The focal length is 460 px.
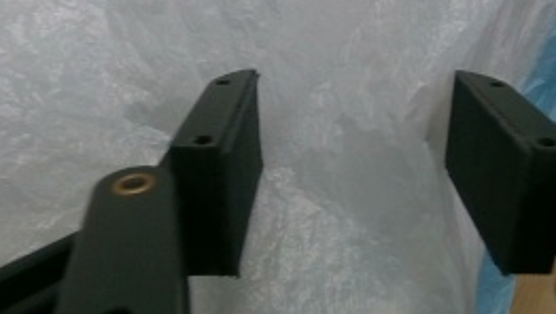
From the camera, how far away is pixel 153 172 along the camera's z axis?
0.08 metres

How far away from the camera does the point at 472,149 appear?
0.311ft

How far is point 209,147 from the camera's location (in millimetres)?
79

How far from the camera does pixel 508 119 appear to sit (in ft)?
0.27

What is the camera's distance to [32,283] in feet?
0.24

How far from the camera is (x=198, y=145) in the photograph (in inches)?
3.14

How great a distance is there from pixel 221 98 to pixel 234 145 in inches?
0.69

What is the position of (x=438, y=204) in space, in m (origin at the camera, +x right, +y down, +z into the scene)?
(0.043, 0.013, 0.121)

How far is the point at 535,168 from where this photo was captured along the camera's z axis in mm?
72

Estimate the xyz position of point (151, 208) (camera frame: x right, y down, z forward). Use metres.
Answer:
(-0.018, 0.008, 0.071)

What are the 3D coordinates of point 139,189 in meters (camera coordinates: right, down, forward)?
(-0.022, 0.005, 0.077)

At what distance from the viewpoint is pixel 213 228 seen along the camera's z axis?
84 millimetres

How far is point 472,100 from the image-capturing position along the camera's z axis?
0.308ft

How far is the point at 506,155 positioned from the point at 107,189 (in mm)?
68
